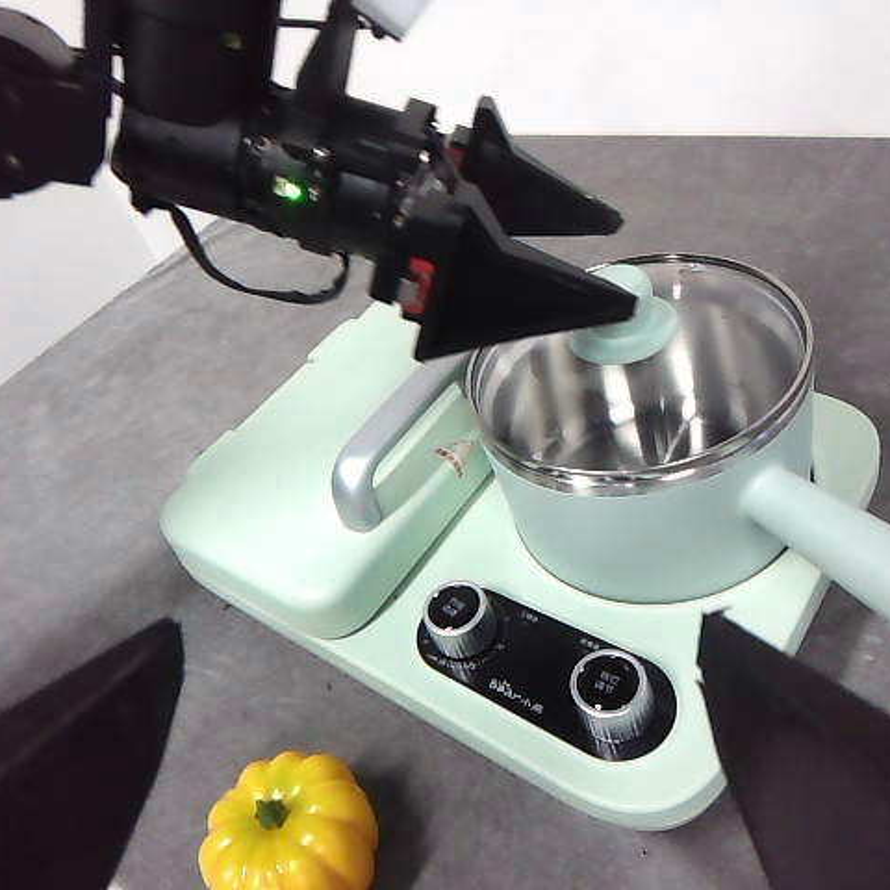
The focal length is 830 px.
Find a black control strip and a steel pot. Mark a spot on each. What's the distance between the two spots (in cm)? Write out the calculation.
Black control strip: at (521, 675), depth ≈ 38.9 cm
Steel pot: at (612, 492), depth ≈ 34.7 cm
Offset across the image ≈ 9.4 cm
Depth offset = 38.9 - 34.7 = 4.2 cm
Straight-line distance = √(offset across the image² + depth offset²) = √(9.4² + 4.2²) = 10.3 cm
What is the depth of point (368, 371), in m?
0.54
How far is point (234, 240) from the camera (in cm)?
97.9
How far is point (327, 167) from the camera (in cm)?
31.5
